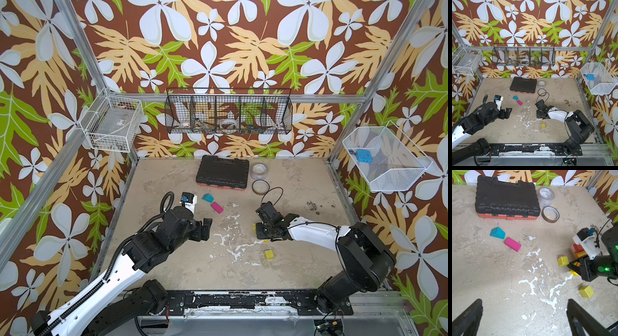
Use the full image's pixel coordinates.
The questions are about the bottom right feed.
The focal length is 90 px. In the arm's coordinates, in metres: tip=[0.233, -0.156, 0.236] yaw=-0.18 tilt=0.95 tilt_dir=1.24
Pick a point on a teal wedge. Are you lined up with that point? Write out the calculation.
Teal wedge: at (497, 233)
Where the gripper would land if it went straight down: (508, 304)
Error right in the image ≈ -0.060 m
Error up in the image ≈ 0.223 m
Image right, in the arm's axes = (cos(yaw), sin(yaw)) = (cos(-0.18), sin(-0.18)) = (0.984, -0.179)
Image up, in the arm's axes = (-sin(yaw), cos(yaw)) = (0.179, 0.984)
Move = error right × image right + error up × image up = -0.060 × (0.984, -0.179) + 0.223 × (0.179, 0.984) = (-0.019, 0.230) m
Goal = tip + move = (0.233, -0.156) + (-0.019, 0.230) = (0.214, 0.074) m
Distance to move = √((-0.019)² + 0.230²) = 0.231 m
Lined up (within 0.02 m)? 0.231 ≥ 0.02, so no
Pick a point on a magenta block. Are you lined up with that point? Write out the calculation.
Magenta block: at (512, 244)
Where the gripper would land if it went straight down: (508, 304)
Error right in the image ≈ 0.001 m
Error up in the image ≈ 0.190 m
Image right, in the arm's axes = (cos(yaw), sin(yaw)) = (cos(-0.18), sin(-0.18)) = (0.984, -0.179)
Image up, in the arm's axes = (-sin(yaw), cos(yaw)) = (0.179, 0.984)
Move = error right × image right + error up × image up = 0.001 × (0.984, -0.179) + 0.190 × (0.179, 0.984) = (0.035, 0.187) m
Goal = tip + move = (0.233, -0.156) + (0.035, 0.187) = (0.268, 0.031) m
Distance to move = √(0.035² + 0.187²) = 0.190 m
Lined up (within 0.02 m)? 0.190 ≥ 0.02, so no
